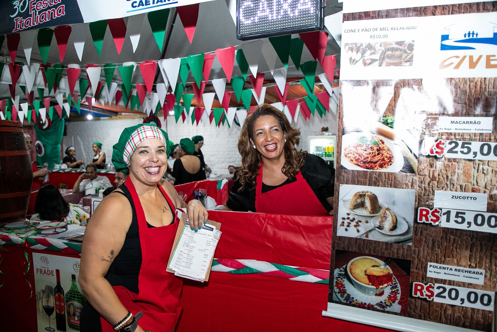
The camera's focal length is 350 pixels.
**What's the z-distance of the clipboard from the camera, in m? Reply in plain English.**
Roughly 1.41 m.

